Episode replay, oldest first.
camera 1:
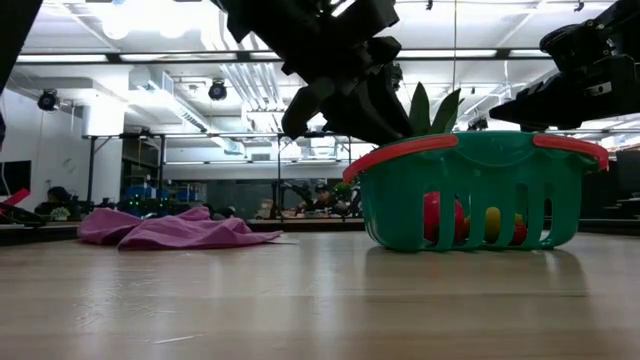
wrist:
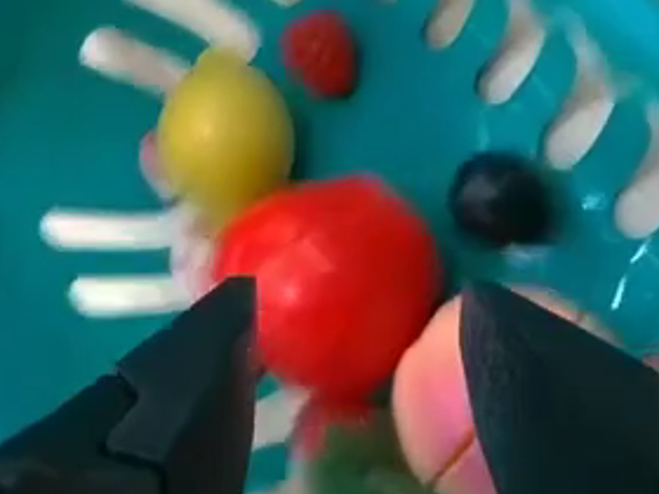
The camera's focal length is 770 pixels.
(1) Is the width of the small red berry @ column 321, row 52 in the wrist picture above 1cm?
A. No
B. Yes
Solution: B
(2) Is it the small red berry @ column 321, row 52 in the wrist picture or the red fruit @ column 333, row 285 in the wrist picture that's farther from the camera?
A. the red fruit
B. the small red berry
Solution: B
